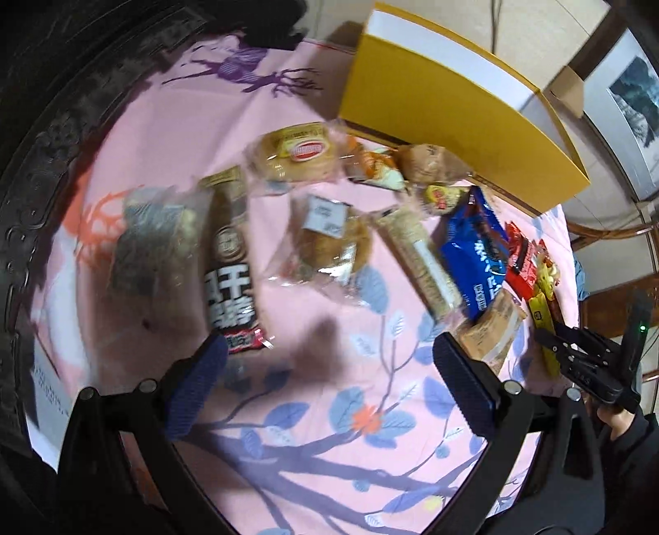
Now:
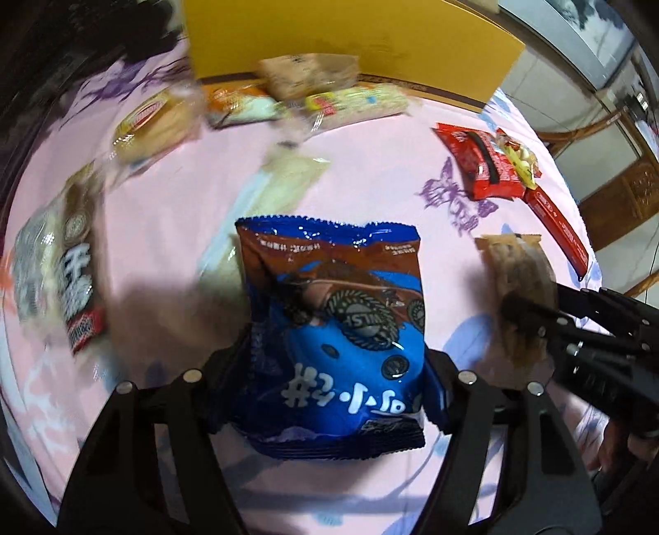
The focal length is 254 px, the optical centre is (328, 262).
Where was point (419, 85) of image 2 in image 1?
[501, 189]
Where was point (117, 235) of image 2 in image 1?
[255, 248]
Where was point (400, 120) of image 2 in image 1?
hidden
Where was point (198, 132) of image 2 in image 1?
[336, 177]
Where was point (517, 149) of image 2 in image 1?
[549, 266]
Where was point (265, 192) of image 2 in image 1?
[386, 258]
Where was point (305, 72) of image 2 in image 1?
[434, 165]
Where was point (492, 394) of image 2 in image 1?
on the gripper
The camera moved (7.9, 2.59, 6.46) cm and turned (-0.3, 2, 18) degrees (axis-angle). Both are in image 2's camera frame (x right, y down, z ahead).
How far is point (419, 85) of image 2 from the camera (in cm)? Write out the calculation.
Same point in image 1: (501, 189)
Lens distortion: too large to triangulate
Depth by eye ≈ 20.2 cm
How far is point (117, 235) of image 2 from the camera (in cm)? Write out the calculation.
Same point in image 1: (255, 248)
Lens distortion: too large to triangulate
Depth by eye ≈ 12.8 cm
